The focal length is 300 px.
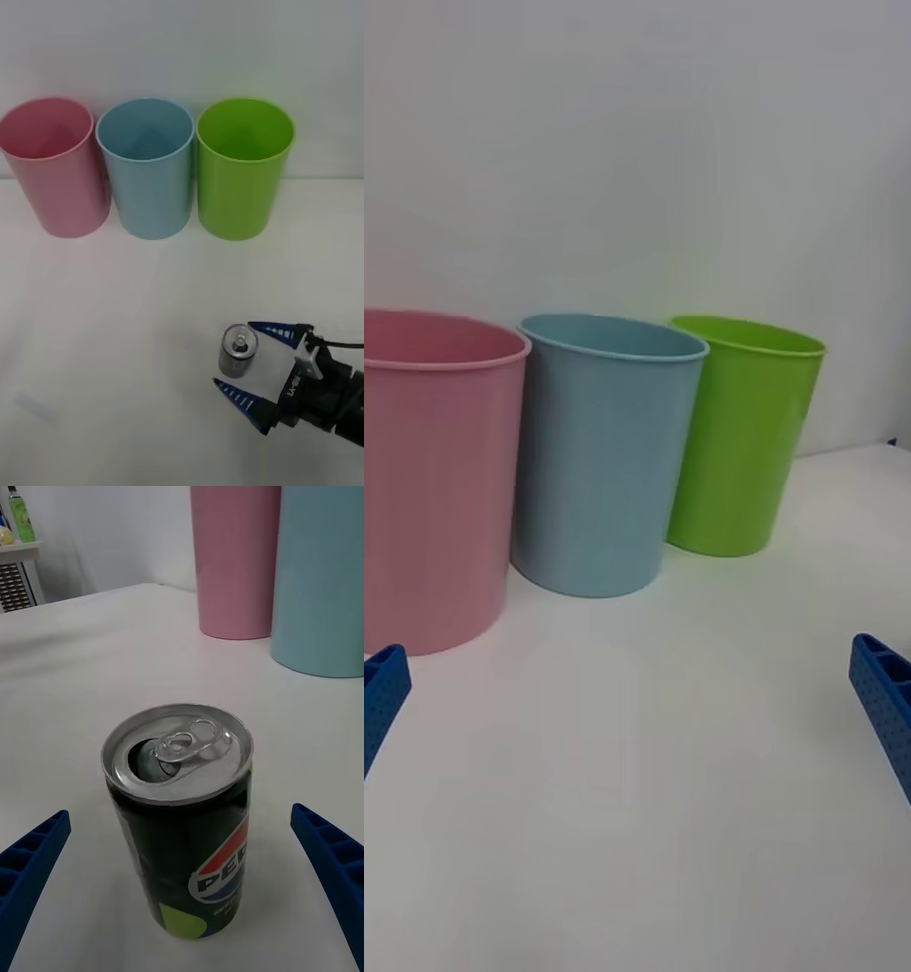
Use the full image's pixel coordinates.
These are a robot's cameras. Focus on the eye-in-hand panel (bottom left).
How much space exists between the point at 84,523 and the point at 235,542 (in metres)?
1.096

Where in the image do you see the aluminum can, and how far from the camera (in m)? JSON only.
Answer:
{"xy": [178, 820], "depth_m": 0.090}

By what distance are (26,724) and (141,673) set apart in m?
0.154

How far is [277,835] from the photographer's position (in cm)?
18.7

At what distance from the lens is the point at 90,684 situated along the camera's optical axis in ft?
1.256

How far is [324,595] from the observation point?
11.75 inches

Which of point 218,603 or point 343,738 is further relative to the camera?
point 218,603

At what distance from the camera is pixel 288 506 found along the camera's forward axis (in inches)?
11.49

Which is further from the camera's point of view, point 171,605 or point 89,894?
point 171,605

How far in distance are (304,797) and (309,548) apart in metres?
0.241

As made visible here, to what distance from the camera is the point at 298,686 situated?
1.091 feet

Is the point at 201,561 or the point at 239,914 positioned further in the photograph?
the point at 201,561

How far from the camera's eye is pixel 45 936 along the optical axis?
0.152 meters

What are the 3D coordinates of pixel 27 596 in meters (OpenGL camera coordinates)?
(-1.301, 1.160, -2.538)

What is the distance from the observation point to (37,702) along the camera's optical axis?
35.7 cm

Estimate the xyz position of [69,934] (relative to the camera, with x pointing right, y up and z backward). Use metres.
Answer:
(-0.056, -0.104, -0.151)

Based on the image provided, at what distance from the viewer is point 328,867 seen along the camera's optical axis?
0.337ft

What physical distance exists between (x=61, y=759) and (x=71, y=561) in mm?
1609
